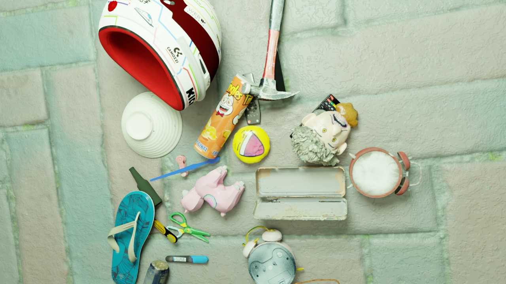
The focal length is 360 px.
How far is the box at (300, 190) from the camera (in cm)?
84.8
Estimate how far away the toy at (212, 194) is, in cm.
91.3
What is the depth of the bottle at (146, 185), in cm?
97.0
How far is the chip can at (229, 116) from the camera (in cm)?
88.3
